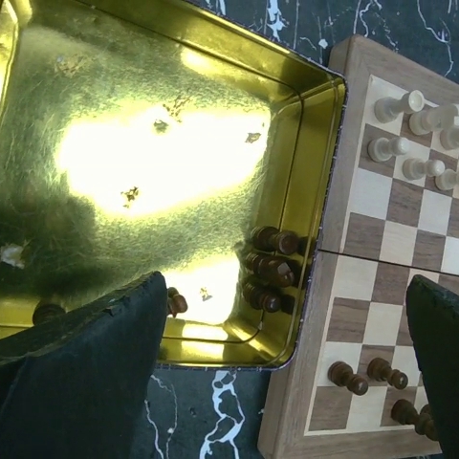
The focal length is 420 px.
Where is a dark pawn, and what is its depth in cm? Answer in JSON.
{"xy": [342, 377], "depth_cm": 26.8}
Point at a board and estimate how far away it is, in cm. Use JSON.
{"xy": [404, 229], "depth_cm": 29.4}
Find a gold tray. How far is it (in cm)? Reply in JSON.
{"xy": [142, 124], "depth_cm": 22.7}
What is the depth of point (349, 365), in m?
0.27
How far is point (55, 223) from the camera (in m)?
0.21
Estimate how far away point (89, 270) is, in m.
0.22
